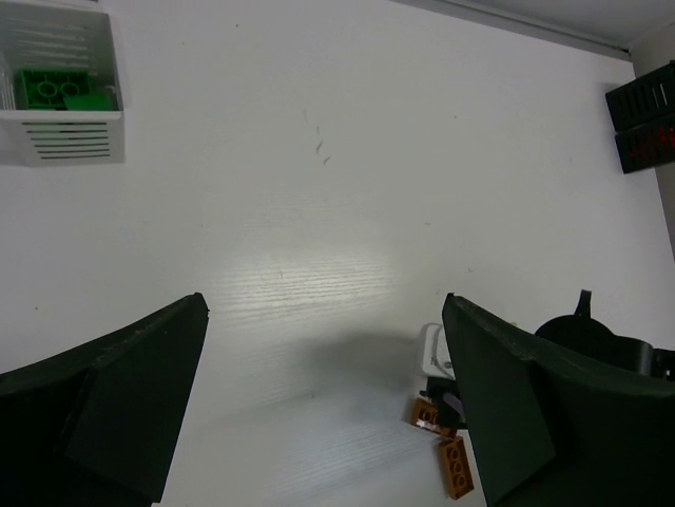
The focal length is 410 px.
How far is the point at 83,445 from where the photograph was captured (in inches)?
3.11

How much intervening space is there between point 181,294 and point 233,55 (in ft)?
0.855

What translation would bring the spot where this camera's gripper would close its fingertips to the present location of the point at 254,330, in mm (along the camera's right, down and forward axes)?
(-80, 57, 263)

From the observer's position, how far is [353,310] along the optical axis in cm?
46.7

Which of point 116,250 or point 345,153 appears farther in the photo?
point 345,153

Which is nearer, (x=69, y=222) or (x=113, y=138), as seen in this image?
(x=113, y=138)

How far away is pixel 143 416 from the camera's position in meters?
0.103

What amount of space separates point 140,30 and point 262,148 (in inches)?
6.32

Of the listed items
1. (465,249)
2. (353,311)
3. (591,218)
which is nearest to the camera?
(353,311)

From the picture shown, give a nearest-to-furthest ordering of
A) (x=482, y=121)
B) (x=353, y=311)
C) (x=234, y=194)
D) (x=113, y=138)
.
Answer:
(x=113, y=138), (x=234, y=194), (x=353, y=311), (x=482, y=121)

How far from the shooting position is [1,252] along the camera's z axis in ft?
1.079

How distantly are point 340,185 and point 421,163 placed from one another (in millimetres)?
129

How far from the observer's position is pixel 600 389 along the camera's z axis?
6.4cm

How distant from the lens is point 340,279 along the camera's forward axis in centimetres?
46.4

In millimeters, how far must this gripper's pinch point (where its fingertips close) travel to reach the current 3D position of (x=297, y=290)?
293

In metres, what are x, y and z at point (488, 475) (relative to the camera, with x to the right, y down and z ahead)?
(0.039, 0.058, 0.108)

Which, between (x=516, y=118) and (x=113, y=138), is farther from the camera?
(x=516, y=118)

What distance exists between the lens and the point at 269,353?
16.37 inches

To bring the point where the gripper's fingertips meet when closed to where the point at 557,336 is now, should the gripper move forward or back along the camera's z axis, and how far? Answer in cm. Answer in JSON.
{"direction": "forward", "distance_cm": 13.5}

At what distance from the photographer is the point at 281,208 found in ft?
1.456

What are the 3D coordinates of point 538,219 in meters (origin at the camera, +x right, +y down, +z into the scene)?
(0.304, -0.053, 0.635)

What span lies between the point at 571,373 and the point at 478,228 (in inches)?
20.50

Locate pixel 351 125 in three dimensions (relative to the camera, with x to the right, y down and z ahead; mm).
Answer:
(12, -156, 502)

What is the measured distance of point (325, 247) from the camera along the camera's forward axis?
0.461 meters

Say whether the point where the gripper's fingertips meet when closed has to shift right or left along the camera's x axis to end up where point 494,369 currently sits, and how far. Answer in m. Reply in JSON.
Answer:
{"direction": "right", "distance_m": 0.045}

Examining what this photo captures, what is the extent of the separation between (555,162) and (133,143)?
62.1 cm

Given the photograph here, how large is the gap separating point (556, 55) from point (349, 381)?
67.2 centimetres
